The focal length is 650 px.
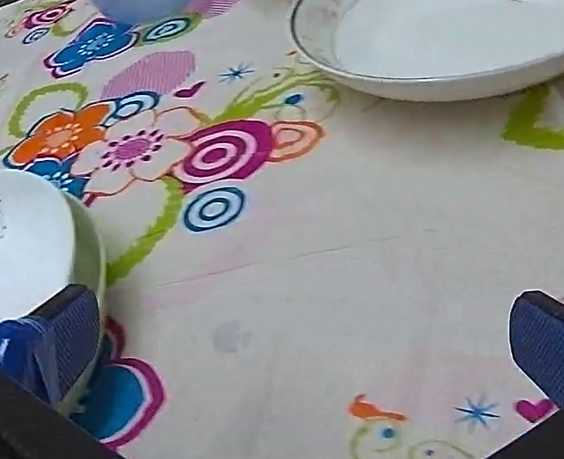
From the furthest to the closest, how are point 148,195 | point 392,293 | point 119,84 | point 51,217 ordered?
point 119,84, point 148,195, point 51,217, point 392,293

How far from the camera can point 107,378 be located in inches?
8.54

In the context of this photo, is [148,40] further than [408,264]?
Yes

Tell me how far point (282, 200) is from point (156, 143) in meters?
0.09

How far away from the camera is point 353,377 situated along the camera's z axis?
19.0 cm

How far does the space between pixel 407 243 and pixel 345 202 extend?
35 mm

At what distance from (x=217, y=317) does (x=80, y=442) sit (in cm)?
15.6

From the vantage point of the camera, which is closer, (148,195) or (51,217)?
(51,217)

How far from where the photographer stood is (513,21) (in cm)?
30.3

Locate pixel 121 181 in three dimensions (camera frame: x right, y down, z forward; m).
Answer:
(-0.076, -0.022, 0.305)

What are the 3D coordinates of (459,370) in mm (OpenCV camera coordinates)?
(50, 41, 179)

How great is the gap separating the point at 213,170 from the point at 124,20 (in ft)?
0.69

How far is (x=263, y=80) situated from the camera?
0.34 meters

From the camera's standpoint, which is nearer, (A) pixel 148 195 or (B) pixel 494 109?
(B) pixel 494 109

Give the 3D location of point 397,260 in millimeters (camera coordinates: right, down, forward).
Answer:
(38, 11, 217)

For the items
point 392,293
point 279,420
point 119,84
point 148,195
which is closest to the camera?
point 279,420

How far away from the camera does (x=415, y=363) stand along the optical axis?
18.6cm

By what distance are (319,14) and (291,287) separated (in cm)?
16.7

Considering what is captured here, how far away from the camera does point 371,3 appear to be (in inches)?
13.52

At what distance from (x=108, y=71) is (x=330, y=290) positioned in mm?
262

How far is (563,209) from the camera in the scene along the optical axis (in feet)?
0.68

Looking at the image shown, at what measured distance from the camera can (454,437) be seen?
0.540 feet

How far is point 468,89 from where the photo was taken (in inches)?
9.28
